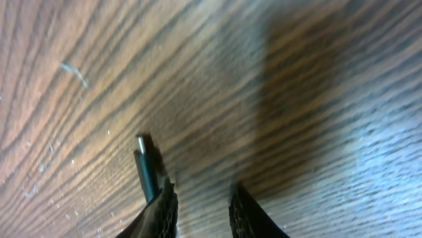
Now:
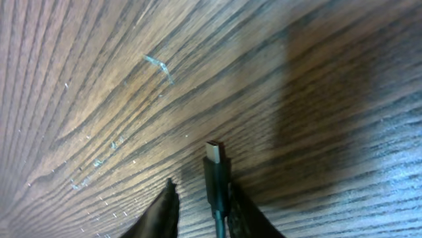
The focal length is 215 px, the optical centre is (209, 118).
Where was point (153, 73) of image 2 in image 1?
[70, 79]
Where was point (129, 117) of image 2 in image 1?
[60, 120]
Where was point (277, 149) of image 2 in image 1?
[177, 134]
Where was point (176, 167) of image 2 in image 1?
[107, 161]
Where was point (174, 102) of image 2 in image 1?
[92, 103]
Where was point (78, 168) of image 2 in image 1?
[27, 175]
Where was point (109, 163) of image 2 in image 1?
[52, 166]
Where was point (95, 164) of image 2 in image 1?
[41, 169]
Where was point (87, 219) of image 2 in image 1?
[44, 225]
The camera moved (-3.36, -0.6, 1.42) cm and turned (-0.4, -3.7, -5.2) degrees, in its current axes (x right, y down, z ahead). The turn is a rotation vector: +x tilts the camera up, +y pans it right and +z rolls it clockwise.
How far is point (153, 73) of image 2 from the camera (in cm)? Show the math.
Match in image 1: (70, 79)
Lens distortion: small
With the camera's turn undone = (70, 79) rotated by (0.4, 3.7, 5.2) degrees = (93, 68)
Shift in x = 93 - 153 = -60 px
Pixels from centre = 93 - 209 = -116 px
Depth = (focal length × move right - pixels from centre × move ahead) / shift = (215 × (-3.36) - (-116) × 1.42) / (-60) = (-722.4 - (-164.72)) / (-60) = -557.68 / (-60) = 9.3 cm
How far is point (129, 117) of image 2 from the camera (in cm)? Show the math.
Match in image 1: (60, 120)
Lens distortion: small
With the camera's turn undone = (60, 120) rotated by (0.4, 3.7, 5.2) degrees = (80, 106)
Shift in x = 80 - 129 = -49 px
Pixels from centre = 80 - 209 = -129 px
Depth = (focal length × move right - pixels from centre × move ahead) / shift = (215 × (-3.36) - (-129) × 1.42) / (-49) = (-722.4 - (-183.18)) / (-49) = -539.22 / (-49) = 11.0 cm
